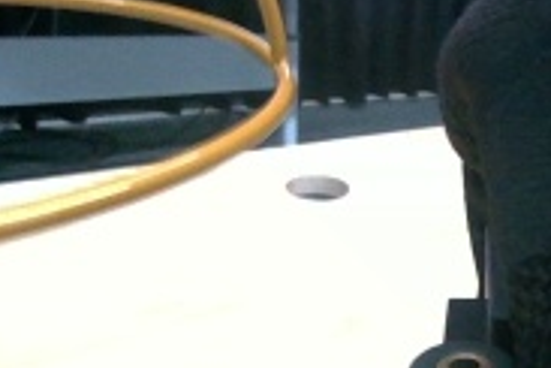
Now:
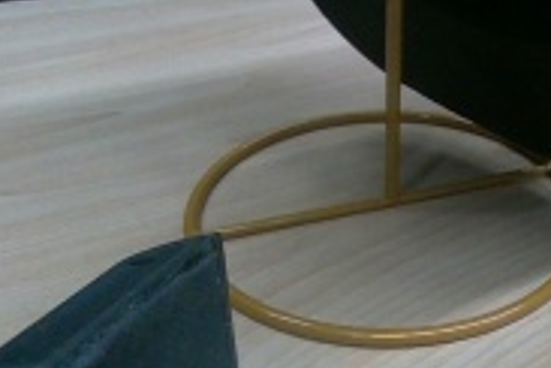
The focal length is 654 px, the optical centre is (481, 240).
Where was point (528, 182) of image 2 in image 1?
out of view
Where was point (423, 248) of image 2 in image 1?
out of view
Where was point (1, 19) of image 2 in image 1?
out of view
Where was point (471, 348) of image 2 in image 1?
out of view
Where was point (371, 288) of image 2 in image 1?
out of view
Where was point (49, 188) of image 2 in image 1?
out of view
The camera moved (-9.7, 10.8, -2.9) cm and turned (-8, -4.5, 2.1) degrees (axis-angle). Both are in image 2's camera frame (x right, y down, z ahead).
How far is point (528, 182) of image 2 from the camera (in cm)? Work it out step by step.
In image 1: out of view, so can't triangulate
Depth ≈ 28.8 cm
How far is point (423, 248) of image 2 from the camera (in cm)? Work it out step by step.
In image 1: out of view, so can't triangulate
Depth ≈ 24.5 cm
